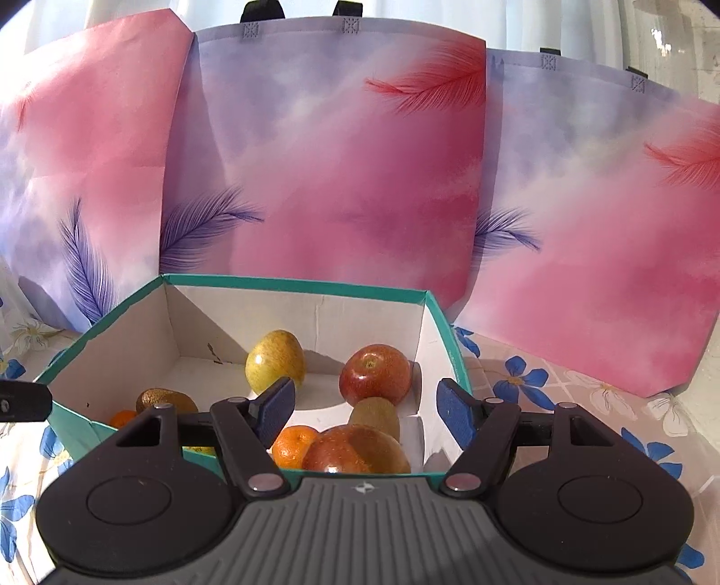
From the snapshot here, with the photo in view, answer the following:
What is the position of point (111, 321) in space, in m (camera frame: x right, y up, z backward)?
(-0.225, -0.015, -0.238)

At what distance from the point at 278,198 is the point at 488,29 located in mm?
372

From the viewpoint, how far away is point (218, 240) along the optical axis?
0.391 metres

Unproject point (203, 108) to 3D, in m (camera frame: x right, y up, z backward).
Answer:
(-0.194, 0.236, -0.322)

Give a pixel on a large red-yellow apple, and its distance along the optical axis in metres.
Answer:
[356,450], 0.182 metres

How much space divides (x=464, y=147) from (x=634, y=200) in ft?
0.742

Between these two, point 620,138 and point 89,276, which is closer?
point 620,138

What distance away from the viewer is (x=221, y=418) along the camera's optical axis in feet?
0.268

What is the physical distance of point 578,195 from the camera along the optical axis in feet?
1.111

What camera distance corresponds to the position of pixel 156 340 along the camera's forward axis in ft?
1.031

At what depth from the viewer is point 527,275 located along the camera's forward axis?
1.325 ft

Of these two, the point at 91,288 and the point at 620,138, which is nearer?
the point at 620,138

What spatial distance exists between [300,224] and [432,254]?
17.0cm

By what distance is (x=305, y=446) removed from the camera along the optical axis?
23.2cm

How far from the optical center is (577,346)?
0.377m

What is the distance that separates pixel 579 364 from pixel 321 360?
1.102 ft

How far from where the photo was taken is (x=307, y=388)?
338mm

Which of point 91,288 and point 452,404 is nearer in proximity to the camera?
point 452,404
